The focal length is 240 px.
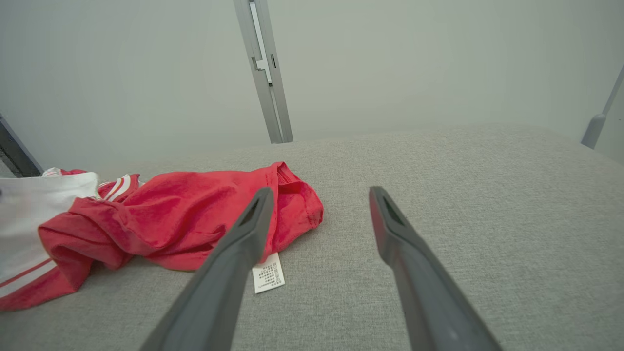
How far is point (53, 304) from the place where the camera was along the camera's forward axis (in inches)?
8.72

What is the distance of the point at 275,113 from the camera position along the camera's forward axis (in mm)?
742

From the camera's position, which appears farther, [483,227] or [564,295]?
[483,227]

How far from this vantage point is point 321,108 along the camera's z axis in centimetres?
72.2

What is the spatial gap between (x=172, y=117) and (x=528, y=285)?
889 mm

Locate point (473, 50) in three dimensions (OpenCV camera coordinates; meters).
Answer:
(0.420, -0.326, 0.614)

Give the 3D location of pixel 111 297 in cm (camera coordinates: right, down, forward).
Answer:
(-18.9, 11.4, 21.9)

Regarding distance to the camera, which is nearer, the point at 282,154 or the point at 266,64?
the point at 282,154

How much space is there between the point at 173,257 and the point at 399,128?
0.683 metres

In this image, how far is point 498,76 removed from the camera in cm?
64.0

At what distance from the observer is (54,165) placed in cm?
89.0

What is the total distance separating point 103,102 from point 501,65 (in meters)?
1.187

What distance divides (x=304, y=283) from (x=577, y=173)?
0.348m

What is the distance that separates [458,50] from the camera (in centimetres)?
61.6

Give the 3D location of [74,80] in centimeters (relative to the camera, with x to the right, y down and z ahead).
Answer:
(-74.0, -29.9, 71.6)

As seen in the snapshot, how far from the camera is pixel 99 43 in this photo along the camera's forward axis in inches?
25.92

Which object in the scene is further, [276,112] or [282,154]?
[276,112]

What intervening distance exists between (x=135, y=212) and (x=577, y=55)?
3.315ft

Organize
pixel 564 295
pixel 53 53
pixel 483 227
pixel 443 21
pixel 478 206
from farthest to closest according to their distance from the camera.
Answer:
pixel 53 53
pixel 443 21
pixel 478 206
pixel 483 227
pixel 564 295

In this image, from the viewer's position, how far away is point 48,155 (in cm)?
87.3

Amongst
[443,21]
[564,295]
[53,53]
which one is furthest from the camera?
[53,53]

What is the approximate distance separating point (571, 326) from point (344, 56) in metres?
0.653

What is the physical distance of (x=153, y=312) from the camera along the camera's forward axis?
202mm
